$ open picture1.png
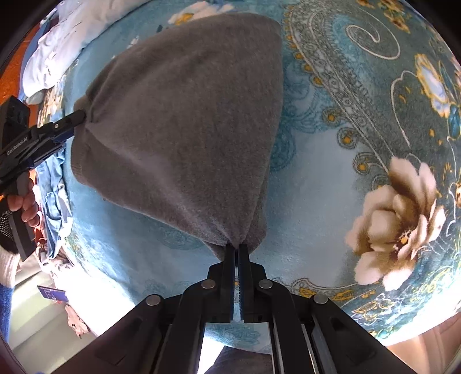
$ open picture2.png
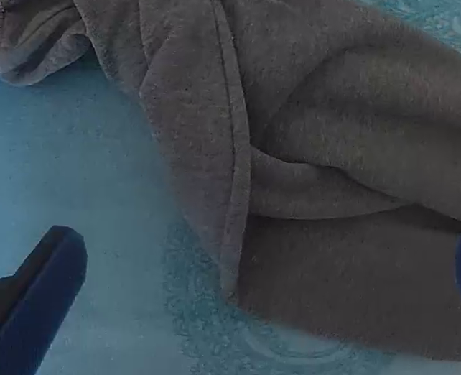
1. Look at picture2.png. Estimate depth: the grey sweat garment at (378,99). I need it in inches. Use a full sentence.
Measured from the camera, the grey sweat garment at (378,99) is 8.9 inches away.
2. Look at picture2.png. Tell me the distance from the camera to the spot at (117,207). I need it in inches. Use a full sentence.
The camera sees the spot at (117,207) at a depth of 9.2 inches.
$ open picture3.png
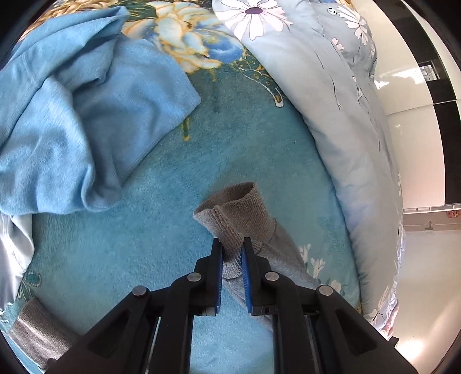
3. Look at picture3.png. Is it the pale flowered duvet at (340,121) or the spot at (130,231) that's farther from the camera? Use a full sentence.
As for the pale flowered duvet at (340,121) and the spot at (130,231), the farther away is the pale flowered duvet at (340,121).
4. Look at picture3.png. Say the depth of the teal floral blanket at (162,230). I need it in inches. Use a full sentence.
Looking through the camera, the teal floral blanket at (162,230) is about 5.3 inches away.
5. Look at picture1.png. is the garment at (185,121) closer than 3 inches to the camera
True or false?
False.
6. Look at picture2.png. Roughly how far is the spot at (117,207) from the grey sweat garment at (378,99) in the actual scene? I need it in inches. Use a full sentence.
distance from the spot at (117,207) to the grey sweat garment at (378,99) is roughly 6.0 inches
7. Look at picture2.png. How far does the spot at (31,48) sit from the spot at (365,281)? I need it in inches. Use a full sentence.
A straight line from the spot at (365,281) to the spot at (31,48) would be 8.9 inches long.
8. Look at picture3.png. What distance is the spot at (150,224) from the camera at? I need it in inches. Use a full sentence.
The camera is separated from the spot at (150,224) by 5.1 inches.
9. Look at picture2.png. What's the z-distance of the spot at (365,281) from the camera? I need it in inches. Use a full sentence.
Measured from the camera, the spot at (365,281) is 9.9 inches away.
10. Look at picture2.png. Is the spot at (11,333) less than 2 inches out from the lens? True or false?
False.
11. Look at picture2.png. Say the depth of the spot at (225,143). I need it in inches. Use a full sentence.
From the lens, the spot at (225,143) is about 8.1 inches away.
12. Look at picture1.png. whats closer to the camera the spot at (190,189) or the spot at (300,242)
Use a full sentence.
Measured from the camera, the closer of the spot at (190,189) and the spot at (300,242) is the spot at (190,189).
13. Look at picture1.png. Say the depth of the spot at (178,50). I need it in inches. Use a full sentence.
Looking through the camera, the spot at (178,50) is about 5.4 inches away.
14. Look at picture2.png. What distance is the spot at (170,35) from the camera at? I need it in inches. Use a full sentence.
The picture puts the spot at (170,35) at a depth of 7.7 inches.
